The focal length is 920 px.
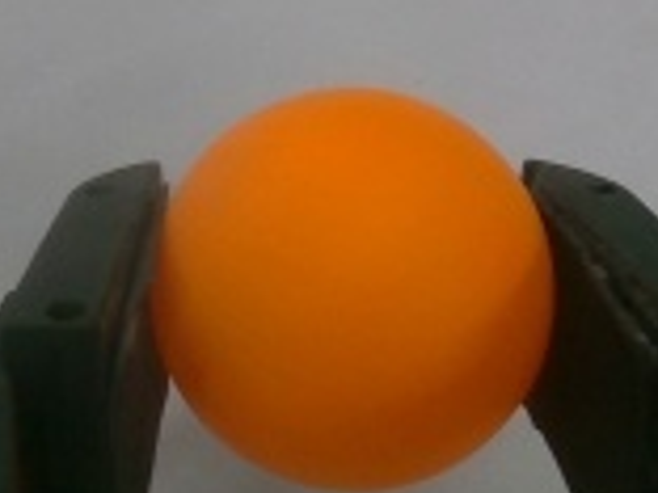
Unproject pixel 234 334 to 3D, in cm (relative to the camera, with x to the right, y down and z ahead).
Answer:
(-0.8, 0.7, 7.8)

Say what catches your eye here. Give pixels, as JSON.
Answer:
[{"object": "orange ping-pong ball", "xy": [352, 288]}]

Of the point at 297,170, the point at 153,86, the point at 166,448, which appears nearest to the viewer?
the point at 297,170

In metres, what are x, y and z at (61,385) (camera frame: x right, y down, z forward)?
(-0.021, 0.011, 0.070)

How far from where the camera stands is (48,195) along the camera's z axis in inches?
5.92

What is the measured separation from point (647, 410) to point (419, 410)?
1.8 centimetres

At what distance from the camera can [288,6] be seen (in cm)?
17.5

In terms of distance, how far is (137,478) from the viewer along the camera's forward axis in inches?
3.19

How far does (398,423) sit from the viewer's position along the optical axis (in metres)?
0.079

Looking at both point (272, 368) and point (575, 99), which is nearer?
point (272, 368)

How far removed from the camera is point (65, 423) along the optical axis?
7.1 cm

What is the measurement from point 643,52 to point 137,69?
0.338ft

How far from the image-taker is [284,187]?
0.231ft

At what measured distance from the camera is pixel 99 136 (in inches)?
6.15

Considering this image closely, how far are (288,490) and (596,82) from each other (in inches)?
3.99

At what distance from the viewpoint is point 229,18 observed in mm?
171

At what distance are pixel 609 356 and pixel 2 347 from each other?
0.157 feet

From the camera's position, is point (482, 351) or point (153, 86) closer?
point (482, 351)
